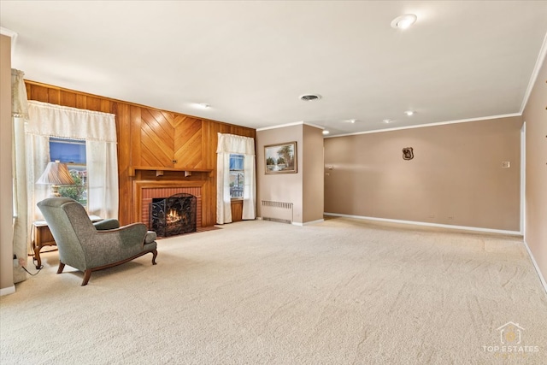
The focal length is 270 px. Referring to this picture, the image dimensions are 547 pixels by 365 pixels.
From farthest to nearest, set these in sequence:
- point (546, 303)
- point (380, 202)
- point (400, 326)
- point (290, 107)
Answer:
1. point (380, 202)
2. point (290, 107)
3. point (546, 303)
4. point (400, 326)

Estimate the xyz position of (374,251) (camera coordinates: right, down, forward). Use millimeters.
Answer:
(1592, 1088, 4242)

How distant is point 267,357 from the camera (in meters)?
1.72

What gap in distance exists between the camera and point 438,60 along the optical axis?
3.17m

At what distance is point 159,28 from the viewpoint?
2.57 metres

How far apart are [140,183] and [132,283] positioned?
2.70m

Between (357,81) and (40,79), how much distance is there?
4.59m

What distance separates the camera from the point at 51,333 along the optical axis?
1998mm

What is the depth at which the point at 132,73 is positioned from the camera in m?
3.64

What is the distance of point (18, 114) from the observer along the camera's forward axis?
2957 mm

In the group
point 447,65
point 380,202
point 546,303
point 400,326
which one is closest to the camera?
point 400,326

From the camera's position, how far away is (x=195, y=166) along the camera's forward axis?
6.22 metres

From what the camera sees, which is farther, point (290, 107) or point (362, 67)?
point (290, 107)

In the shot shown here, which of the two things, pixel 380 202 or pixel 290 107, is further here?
pixel 380 202

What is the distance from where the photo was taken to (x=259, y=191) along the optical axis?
7555mm

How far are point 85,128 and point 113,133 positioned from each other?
0.42m

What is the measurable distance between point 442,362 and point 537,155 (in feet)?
11.1

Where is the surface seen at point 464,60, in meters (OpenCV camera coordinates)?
(2.24, -1.43, 3.16)

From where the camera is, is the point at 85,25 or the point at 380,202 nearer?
the point at 85,25

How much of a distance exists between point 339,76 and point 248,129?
4.06 m

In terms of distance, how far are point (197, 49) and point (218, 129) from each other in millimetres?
3790

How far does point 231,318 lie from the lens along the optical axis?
86.9 inches

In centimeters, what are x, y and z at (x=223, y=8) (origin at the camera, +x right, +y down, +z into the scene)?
(-42, -146, 227)
